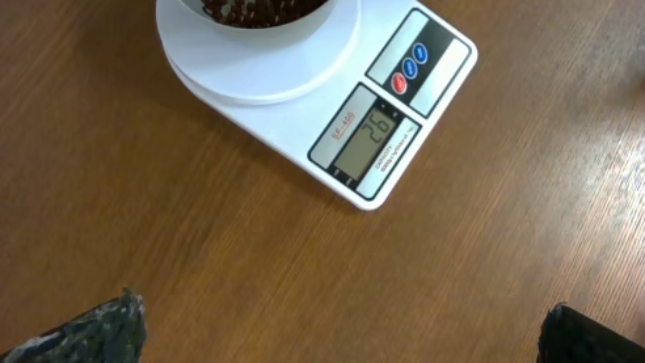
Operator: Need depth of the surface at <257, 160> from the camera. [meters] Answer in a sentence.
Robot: It's 0.32 m away.
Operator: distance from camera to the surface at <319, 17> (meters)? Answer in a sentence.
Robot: I'd estimate 0.26 m.
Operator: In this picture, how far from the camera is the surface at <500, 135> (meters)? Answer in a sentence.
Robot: I'd estimate 0.32 m.
